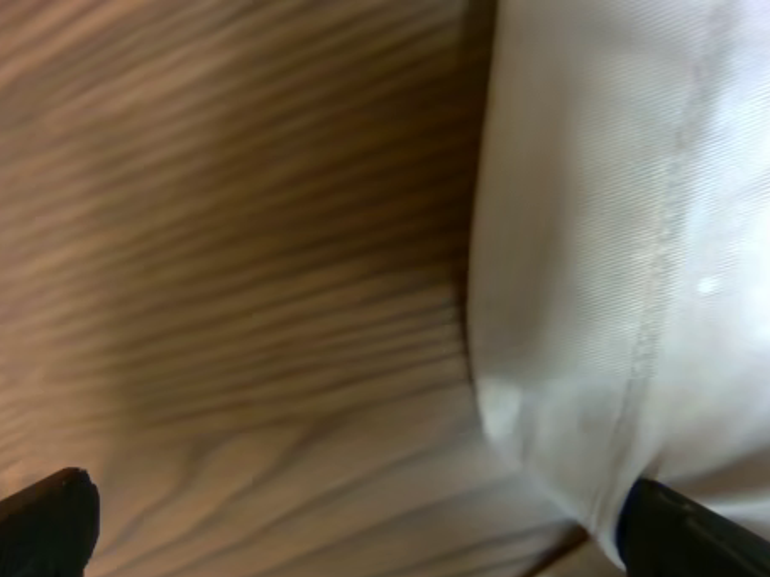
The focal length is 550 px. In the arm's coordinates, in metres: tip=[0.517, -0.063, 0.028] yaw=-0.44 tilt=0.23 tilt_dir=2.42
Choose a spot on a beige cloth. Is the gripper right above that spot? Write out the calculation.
Beige cloth: pixel (686, 281)
Spot straight below the gripper: (389, 404)
Gap right in the image: about 0.053 m
Gap up in the image: about 0.035 m
Image right, in the arm's axes = (cos(yaw), sin(yaw)) = (cos(-0.44), sin(-0.44)) = (0.905, -0.426)
Image up, in the arm's axes = (-sin(yaw), cos(yaw)) = (0.426, 0.905)
Move = gap right * image right + gap up * image up = 0.053 * (0.905, -0.426) + 0.035 * (0.426, 0.905) = (0.063, 0.009) m
Target = tip + move = (0.517, -0.063) + (0.063, 0.009) = (0.580, -0.054) m
Distance to move = sqrt(0.063^2 + 0.009^2) = 0.064 m
Lined up (within 0.02 m)? 0.064 >= 0.02, so no
